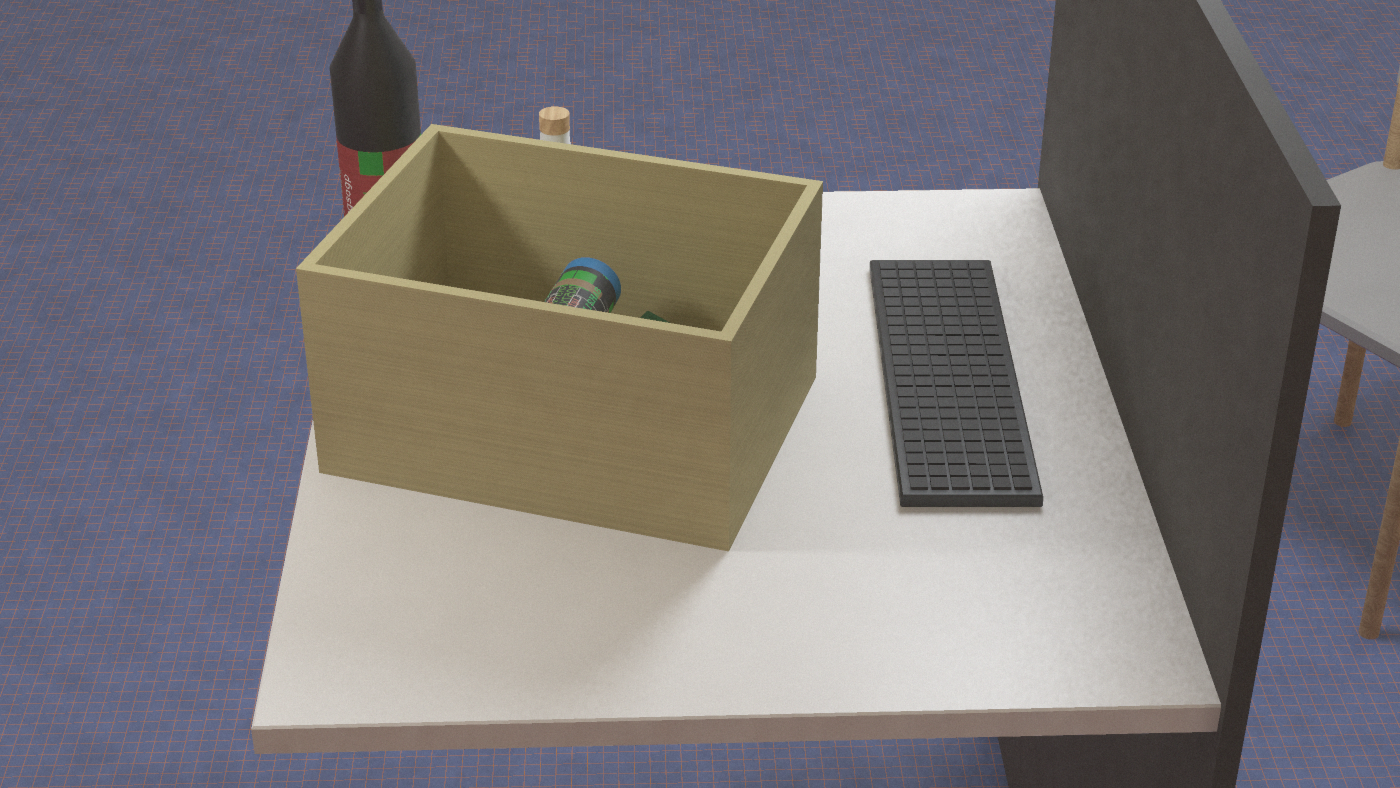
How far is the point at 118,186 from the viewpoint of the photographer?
4.194m

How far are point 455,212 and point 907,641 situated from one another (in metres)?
0.675

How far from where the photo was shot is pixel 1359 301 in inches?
115.99

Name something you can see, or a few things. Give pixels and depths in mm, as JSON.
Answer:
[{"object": "keyboard", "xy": [951, 387], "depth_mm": 2153}]

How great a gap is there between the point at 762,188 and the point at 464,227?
0.324m

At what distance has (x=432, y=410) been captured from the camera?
1.978 metres

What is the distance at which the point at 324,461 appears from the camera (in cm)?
205.0

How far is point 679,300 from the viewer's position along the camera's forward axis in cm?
218.5

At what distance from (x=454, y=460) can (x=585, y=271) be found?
22.9cm

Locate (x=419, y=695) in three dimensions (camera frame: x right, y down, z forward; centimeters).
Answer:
(-22.9, 24.6, 179.8)

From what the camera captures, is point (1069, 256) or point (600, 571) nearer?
point (600, 571)

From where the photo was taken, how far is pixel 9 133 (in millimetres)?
4381

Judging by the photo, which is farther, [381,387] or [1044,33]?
[1044,33]

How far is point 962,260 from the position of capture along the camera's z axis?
7.769 ft

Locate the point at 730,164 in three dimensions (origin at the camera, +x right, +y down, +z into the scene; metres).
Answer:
(0.059, -0.445, 4.274)

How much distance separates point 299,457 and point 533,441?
1.556 metres

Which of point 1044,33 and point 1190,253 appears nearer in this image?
point 1190,253

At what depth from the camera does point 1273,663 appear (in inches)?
119.33
